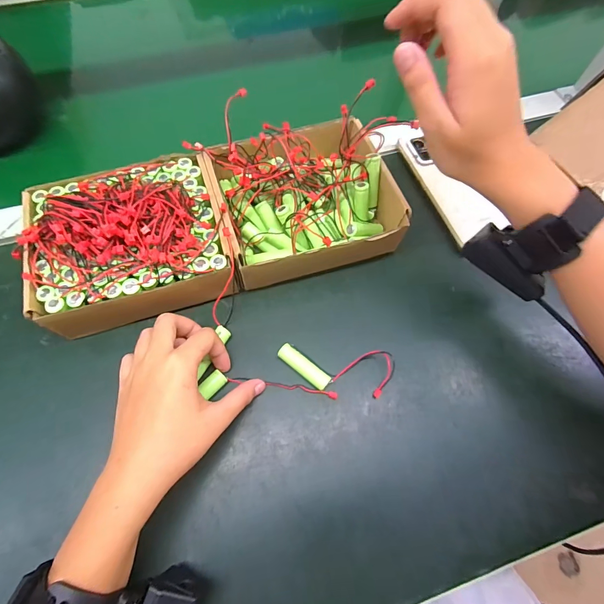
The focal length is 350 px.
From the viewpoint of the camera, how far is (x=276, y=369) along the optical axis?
0.304m

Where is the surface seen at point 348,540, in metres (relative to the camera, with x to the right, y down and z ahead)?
(0.034, 0.175, 0.251)

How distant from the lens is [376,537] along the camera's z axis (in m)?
0.253

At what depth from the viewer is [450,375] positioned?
311mm

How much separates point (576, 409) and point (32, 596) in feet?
1.346

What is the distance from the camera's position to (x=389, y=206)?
340 millimetres

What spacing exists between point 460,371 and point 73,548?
31.0cm

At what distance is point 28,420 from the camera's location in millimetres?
284

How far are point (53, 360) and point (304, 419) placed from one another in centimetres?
23.0

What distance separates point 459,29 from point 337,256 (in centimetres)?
16.8

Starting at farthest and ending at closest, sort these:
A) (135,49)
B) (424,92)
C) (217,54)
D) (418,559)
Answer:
(217,54), (135,49), (418,559), (424,92)

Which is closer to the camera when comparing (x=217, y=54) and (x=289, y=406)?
(x=289, y=406)

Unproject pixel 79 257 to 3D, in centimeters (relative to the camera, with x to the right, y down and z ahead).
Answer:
(-18.1, -3.6, 28.2)

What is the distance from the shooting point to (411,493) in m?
0.267

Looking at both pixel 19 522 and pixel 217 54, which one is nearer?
pixel 19 522

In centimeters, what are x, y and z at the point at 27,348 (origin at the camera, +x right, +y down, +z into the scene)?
(-24.7, 4.2, 30.9)

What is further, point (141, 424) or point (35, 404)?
point (35, 404)

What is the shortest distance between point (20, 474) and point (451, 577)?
0.333m

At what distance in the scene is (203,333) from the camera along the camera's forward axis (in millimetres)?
272

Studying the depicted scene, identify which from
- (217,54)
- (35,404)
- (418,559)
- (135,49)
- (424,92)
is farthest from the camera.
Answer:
(217,54)

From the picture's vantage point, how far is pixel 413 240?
37.4 cm

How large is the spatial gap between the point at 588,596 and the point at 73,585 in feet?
4.056

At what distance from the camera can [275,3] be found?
70.2 cm
